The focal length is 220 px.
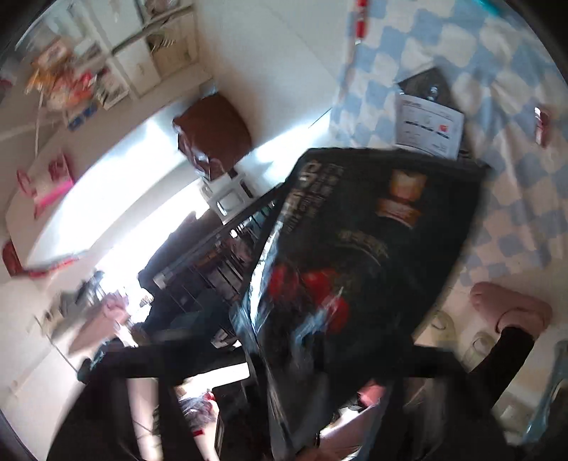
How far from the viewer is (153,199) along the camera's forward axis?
6.486 feet

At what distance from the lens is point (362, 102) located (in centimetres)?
37.9

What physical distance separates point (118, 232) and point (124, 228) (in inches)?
3.58

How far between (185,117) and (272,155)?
1.706ft

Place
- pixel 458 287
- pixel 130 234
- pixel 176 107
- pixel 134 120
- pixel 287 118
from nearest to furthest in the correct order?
pixel 458 287 < pixel 287 118 < pixel 134 120 < pixel 176 107 < pixel 130 234

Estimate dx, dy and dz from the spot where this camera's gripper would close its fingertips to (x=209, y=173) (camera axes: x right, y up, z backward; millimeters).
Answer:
(-406, 403, -1033)

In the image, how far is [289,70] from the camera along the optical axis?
48.2 cm

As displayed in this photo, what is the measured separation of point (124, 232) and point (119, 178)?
3.212 ft

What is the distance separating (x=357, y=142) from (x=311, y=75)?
21.2 centimetres

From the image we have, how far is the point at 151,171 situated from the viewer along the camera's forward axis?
155.6 centimetres

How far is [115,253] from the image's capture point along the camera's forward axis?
200.5cm

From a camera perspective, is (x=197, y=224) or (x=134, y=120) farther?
(x=197, y=224)

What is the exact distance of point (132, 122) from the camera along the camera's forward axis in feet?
2.728

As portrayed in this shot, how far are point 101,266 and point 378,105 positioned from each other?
2.917m

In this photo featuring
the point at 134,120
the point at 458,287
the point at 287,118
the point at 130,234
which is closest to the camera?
the point at 458,287

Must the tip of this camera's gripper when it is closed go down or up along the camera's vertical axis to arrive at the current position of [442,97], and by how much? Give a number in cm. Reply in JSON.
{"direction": "up", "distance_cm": 25.7}

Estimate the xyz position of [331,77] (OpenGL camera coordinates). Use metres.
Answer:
(0.116, 0.369, -0.393)

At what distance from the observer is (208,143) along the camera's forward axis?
101.0 centimetres

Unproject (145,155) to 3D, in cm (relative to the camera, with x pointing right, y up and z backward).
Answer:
(-93.4, 57.0, -121.6)

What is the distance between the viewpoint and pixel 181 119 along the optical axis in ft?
3.064

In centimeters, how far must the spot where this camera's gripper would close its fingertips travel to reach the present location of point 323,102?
54.0

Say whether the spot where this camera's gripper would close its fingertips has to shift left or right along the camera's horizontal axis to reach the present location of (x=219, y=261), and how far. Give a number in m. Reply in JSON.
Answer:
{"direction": "left", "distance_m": 0.299}

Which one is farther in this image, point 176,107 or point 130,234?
point 130,234

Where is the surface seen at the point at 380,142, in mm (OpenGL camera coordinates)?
(226, 216, -425)

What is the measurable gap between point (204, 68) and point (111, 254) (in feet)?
7.269

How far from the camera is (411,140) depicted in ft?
1.119

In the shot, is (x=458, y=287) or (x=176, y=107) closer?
(x=458, y=287)
